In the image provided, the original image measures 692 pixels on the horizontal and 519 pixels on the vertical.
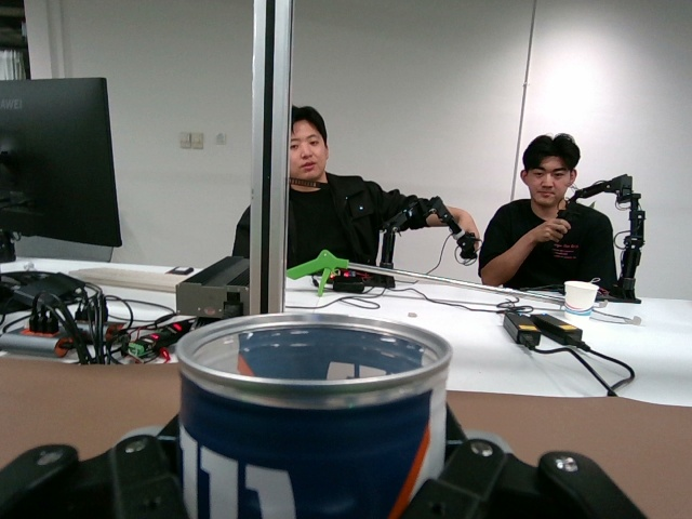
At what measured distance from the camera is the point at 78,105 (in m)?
0.773

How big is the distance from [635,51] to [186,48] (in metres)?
3.364

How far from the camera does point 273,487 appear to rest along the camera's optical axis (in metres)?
0.091

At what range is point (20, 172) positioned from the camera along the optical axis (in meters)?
0.861

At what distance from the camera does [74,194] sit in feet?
2.724

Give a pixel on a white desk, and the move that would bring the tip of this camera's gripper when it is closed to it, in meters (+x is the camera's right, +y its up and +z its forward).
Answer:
[492,362], offset (0.255, -0.107, 0.551)

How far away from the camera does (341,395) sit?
3.61 inches

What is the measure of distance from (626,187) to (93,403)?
140.5 centimetres

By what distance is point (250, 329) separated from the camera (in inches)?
6.05

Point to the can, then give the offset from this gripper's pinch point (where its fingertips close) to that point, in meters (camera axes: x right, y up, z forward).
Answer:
(314, 410), offset (0.003, 0.031, -0.074)

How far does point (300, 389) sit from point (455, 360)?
0.665m

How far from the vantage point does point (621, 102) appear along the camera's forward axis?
314.6 centimetres

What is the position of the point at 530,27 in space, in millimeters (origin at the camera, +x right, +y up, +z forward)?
(1342, 1755, 3080)

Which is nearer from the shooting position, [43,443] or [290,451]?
[290,451]

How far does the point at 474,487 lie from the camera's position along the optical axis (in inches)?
3.77

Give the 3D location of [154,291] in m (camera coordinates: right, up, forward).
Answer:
(-0.476, -0.067, 1.015)

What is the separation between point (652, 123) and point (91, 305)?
3.859 meters

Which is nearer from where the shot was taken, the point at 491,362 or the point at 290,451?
the point at 290,451

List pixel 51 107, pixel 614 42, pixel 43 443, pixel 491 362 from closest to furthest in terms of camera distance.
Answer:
pixel 43 443, pixel 491 362, pixel 51 107, pixel 614 42
